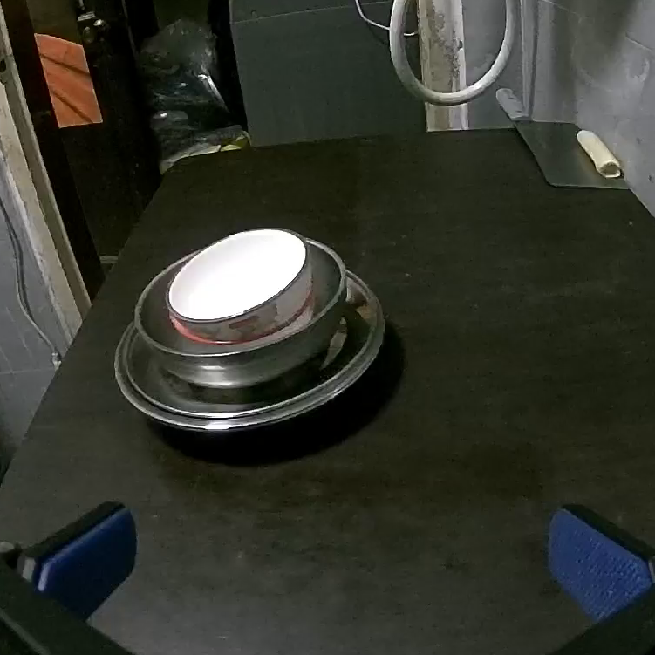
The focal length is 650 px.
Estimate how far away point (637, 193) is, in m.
0.55
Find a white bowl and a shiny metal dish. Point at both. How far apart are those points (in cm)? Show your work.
White bowl: at (244, 288), depth ≈ 35.6 cm
Shiny metal dish: at (167, 399), depth ≈ 35.4 cm
Offset in the image plane ≈ 7.6 cm
Depth offset = 35.6 − 35.4 = 0.2 cm
Distance = √(offset in the image plane² + depth offset²) = √(7.6² + 0.2²) = 7.6 cm
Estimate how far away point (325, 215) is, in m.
0.57
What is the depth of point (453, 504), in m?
0.31
